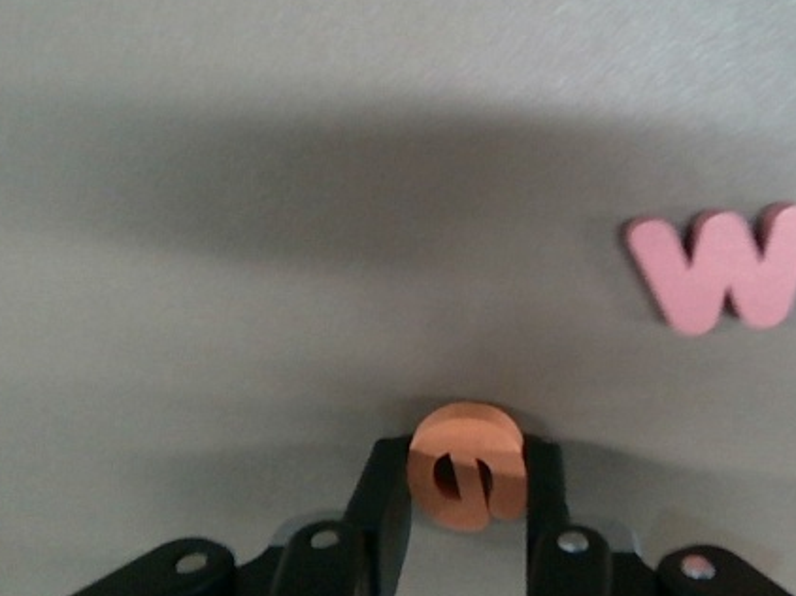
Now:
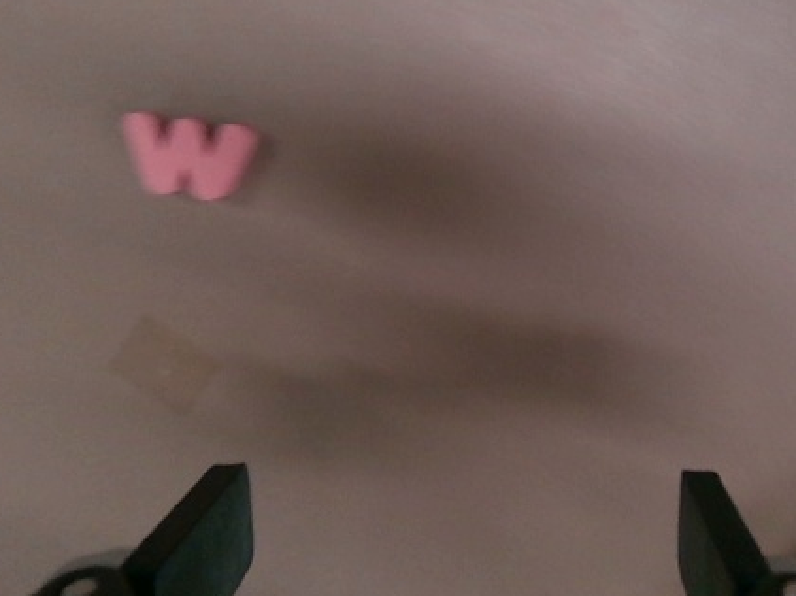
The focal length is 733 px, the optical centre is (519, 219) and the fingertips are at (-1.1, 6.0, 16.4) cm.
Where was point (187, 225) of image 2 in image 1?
[744, 370]
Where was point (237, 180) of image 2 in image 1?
out of view
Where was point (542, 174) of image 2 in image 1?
out of view
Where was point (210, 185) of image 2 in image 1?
[770, 303]
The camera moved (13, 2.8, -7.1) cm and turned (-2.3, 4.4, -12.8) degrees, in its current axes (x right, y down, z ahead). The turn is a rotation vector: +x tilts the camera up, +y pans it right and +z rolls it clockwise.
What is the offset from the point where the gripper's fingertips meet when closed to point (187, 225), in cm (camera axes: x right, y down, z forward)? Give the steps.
Same point in image 1: (744, 370)
Lens distortion: small
Corrected for the turn = (744, 370) rotated by (2.3, -4.4, 12.8) degrees = (648, 376)
Shift in x = 648 − 187 = 461 px
Pixels from centre = 648 − 519 = 129 px
Depth = (focal length × move right − pixels from centre × move ahead) / shift = (733 × 13 − 129 × (-7.1)) / 461 = (9529 − (-915.9)) / 461 = 10444.9 / 461 = 22.7 cm
Right of the camera = (x − centre x) × depth / focal length = (187 − 519) × 22.7 / 733 = -10.3 cm
Down from the camera = (y − centre y) × depth / focal length = (225 − 219) × 22.7 / 733 = 0.2 cm
From the fingertips = (right, down, depth) − fingertips = (-10.3, 0.2, 22.7) − (-1.1, 6.0, 16.4) = (-9.2, -5.8, 6.3) cm
Between the fingers? no
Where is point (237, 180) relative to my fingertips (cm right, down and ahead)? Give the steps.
Same point in image 1: out of view, so can't triangulate
Estimated depth ≈ 22.3 cm
Right of the camera = (x − centre x) × depth / focal length = (237 − 519) × 22.3 / 733 = -8.6 cm
Down from the camera = (y − centre y) × depth / focal length = (180 − 219) × 22.3 / 733 = -1.2 cm
From the fingertips = (right, down, depth) − fingertips = (-8.6, -1.2, 22.3) − (-1.1, 6.0, 16.4) = (-7.5, -7.2, 5.9) cm
Between the fingers? no
